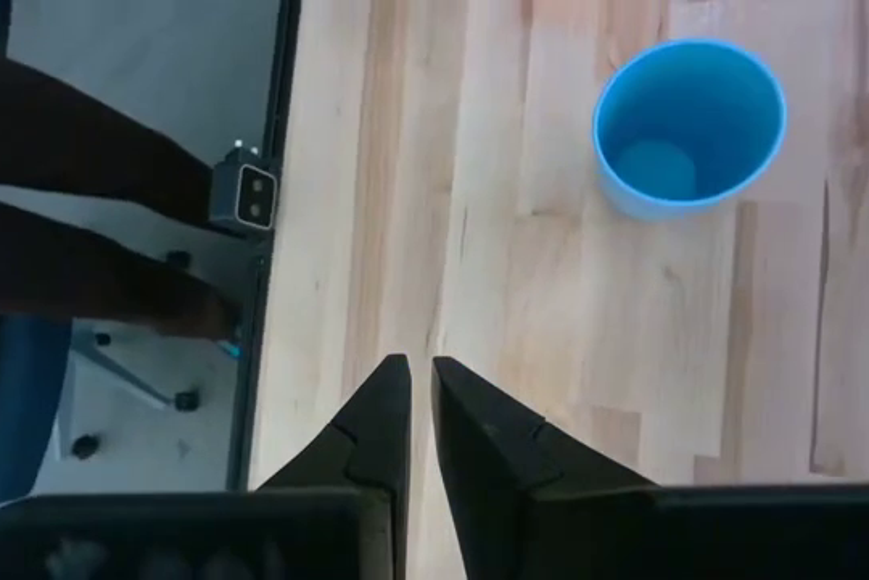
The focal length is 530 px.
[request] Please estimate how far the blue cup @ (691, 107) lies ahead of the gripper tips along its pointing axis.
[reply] The forward distance from the fingertips along the gripper's pointing direction to the blue cup @ (691, 107) is 209 mm.
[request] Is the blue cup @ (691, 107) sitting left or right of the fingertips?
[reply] To line up with the blue cup @ (691, 107), the gripper must shift right.
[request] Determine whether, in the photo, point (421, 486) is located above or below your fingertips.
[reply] In the photo, point (421, 486) is below the fingertips.
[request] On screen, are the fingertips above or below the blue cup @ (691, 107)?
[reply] In the frame, the fingertips are below the blue cup @ (691, 107).
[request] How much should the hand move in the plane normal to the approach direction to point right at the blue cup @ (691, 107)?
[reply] The sideways and vertical offset from the gripper's axis to the blue cup @ (691, 107) is 160 mm to the right and 49 mm up.
